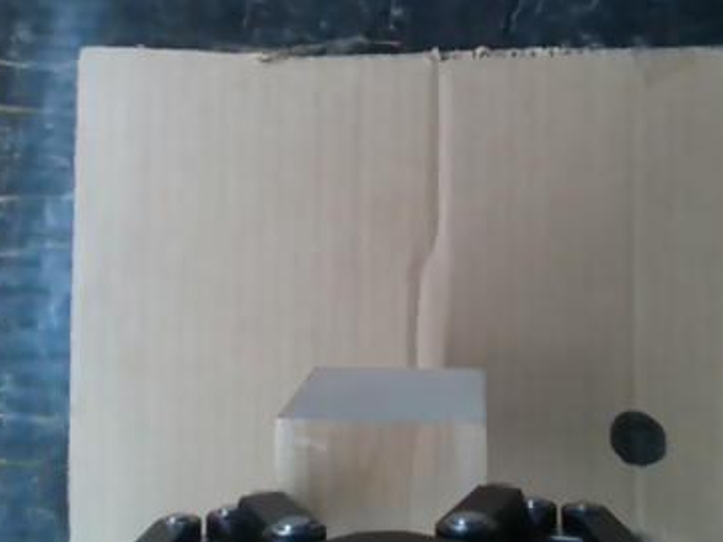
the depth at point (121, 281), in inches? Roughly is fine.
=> 15
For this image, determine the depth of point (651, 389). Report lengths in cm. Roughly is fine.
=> 36
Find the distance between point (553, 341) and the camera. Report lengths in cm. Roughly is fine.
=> 36
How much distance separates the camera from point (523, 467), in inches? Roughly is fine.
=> 14
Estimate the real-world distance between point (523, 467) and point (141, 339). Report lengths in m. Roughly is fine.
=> 0.16
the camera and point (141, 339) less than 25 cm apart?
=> no
